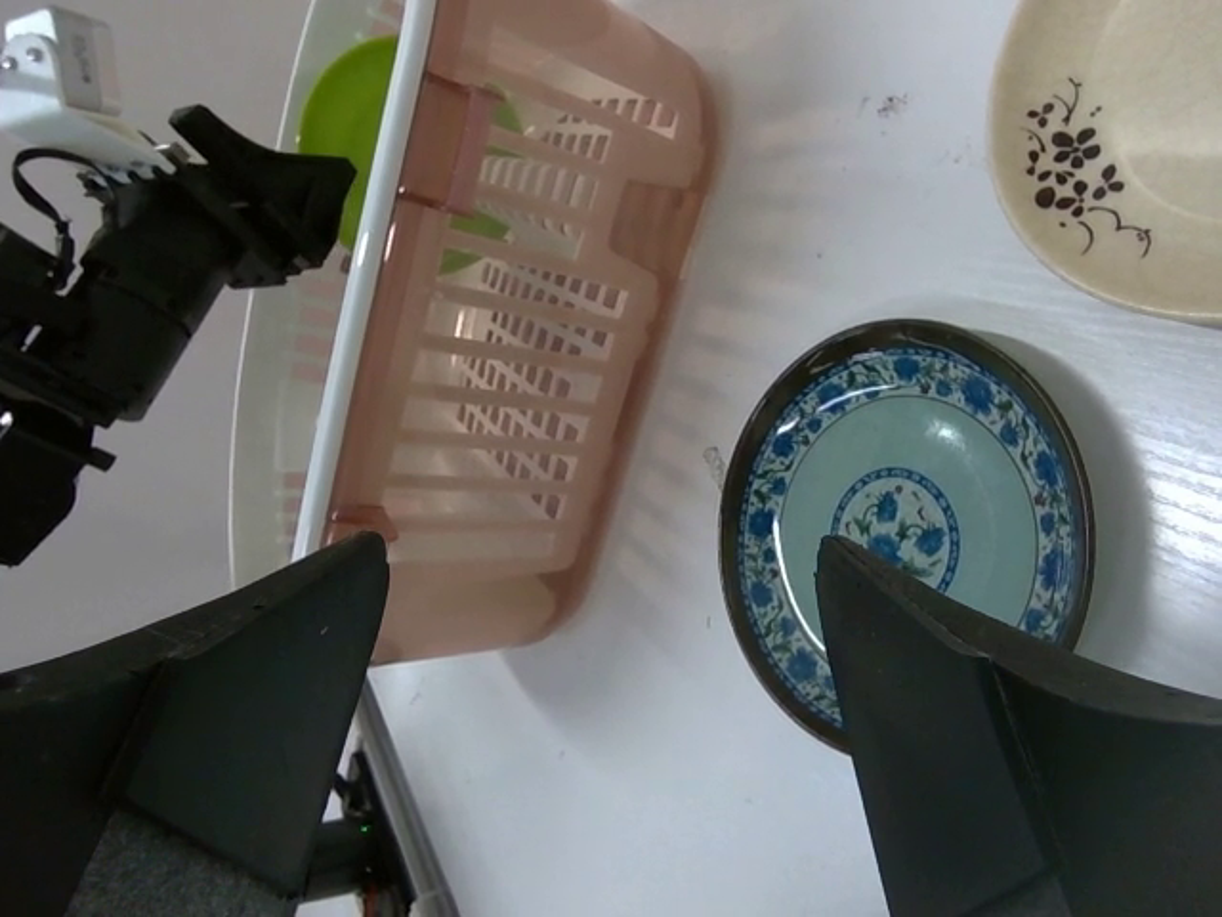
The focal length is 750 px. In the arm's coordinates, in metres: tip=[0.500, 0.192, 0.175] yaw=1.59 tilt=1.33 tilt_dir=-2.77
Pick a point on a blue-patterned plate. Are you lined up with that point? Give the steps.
Blue-patterned plate: at (905, 440)
Where the gripper would land, going straight down: (1001, 590)
Offset right in the image ≈ -0.028 m
Offset up in the image ≈ 0.056 m
Image right, in the arm's axes = (cos(yaw), sin(yaw)) = (cos(1.59), sin(1.59)) = (-0.019, 1.000)
Image up, in the arm's axes = (-sin(yaw), cos(yaw)) = (-1.000, -0.019)
Move = offset right × image right + offset up × image up = -0.028 × (-0.019, 1.000) + 0.056 × (-1.000, -0.019) = (-0.055, -0.029) m
Goal = tip + move = (0.500, 0.192) + (-0.055, -0.029) = (0.445, 0.163) m
Distance to move = √((-0.055)² + (-0.029)²) = 0.062 m
Lined up (within 0.02 m)? 0.062 ≥ 0.02, so no
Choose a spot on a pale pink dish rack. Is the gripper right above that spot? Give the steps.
Pale pink dish rack: at (478, 392)
Where the gripper would land, going straight down: (1001, 590)
Offset right in the image ≈ -0.176 m
Offset up in the image ≈ 0.097 m
Image right, in the arm's axes = (cos(yaw), sin(yaw)) = (cos(1.59), sin(1.59)) = (-0.019, 1.000)
Image up, in the arm's axes = (-sin(yaw), cos(yaw)) = (-1.000, -0.019)
Move = offset right × image right + offset up × image up = -0.176 × (-0.019, 1.000) + 0.097 × (-1.000, -0.019) = (-0.094, -0.178) m
Goal = tip + move = (0.500, 0.192) + (-0.094, -0.178) = (0.406, 0.014) m
Distance to move = √((-0.094)² + (-0.178)²) = 0.201 m
Lined up (within 0.02 m)? 0.201 ≥ 0.02, so no
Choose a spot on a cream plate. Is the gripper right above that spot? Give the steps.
Cream plate: at (1104, 113)
Where the gripper would land, going straight down: (1001, 590)
Offset right in the image ≈ 0.054 m
Offset up in the image ≈ 0.136 m
Image right, in the arm's axes = (cos(yaw), sin(yaw)) = (cos(1.59), sin(1.59)) = (-0.019, 1.000)
Image up, in the arm's axes = (-sin(yaw), cos(yaw)) = (-1.000, -0.019)
Move = offset right × image right + offset up × image up = 0.054 × (-0.019, 1.000) + 0.136 × (-1.000, -0.019) = (-0.137, 0.051) m
Goal = tip + move = (0.500, 0.192) + (-0.137, 0.051) = (0.363, 0.243) m
Distance to move = √((-0.137)² + 0.051²) = 0.146 m
Lined up (within 0.02 m)? 0.146 ≥ 0.02, so no
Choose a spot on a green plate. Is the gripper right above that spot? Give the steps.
Green plate: at (340, 115)
Where the gripper would land, going straight down: (1001, 590)
Offset right in the image ≈ -0.303 m
Offset up in the image ≈ 0.311 m
Image right, in the arm's axes = (cos(yaw), sin(yaw)) = (cos(1.59), sin(1.59)) = (-0.019, 1.000)
Image up, in the arm's axes = (-sin(yaw), cos(yaw)) = (-1.000, -0.019)
Move = offset right × image right + offset up × image up = -0.303 × (-0.019, 1.000) + 0.311 × (-1.000, -0.019) = (-0.305, -0.309) m
Goal = tip + move = (0.500, 0.192) + (-0.305, -0.309) = (0.195, -0.117) m
Distance to move = √((-0.305)² + (-0.309)²) = 0.434 m
Lined up (within 0.02 m)? 0.434 ≥ 0.02, so no
